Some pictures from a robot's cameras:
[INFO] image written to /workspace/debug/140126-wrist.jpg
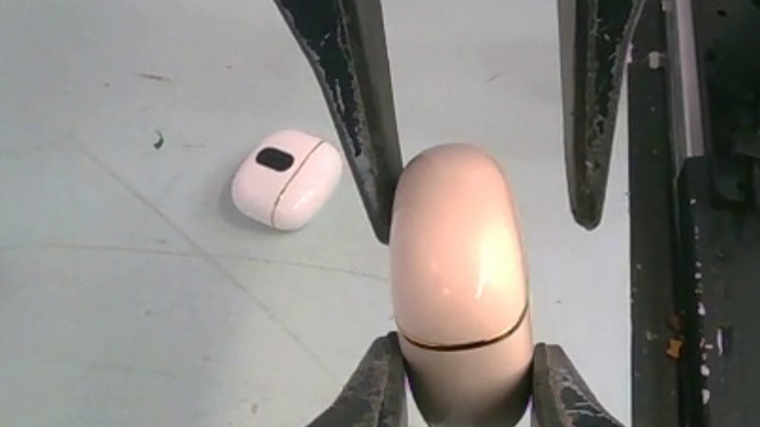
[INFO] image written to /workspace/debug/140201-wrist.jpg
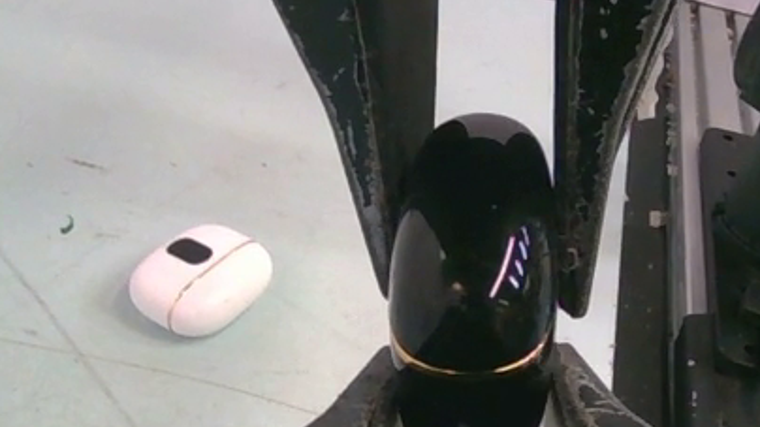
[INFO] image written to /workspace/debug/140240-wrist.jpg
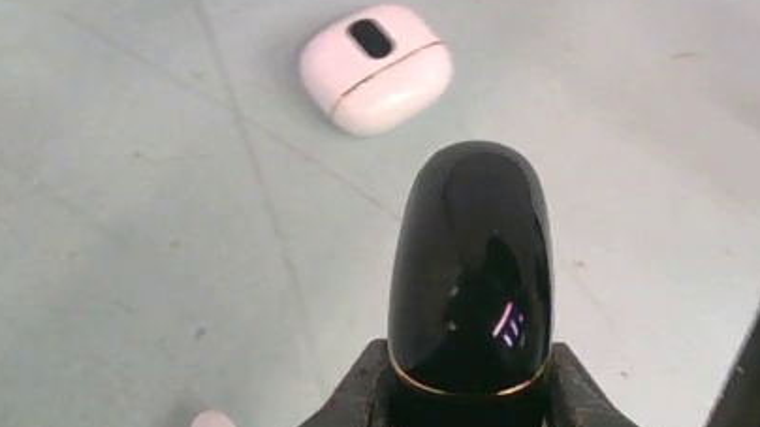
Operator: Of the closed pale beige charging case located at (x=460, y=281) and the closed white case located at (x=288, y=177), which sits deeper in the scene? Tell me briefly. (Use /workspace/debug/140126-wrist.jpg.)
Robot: The closed white case is more distant.
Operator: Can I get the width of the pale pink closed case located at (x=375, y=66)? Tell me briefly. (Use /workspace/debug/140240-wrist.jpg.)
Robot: Looks like 2.1 in.
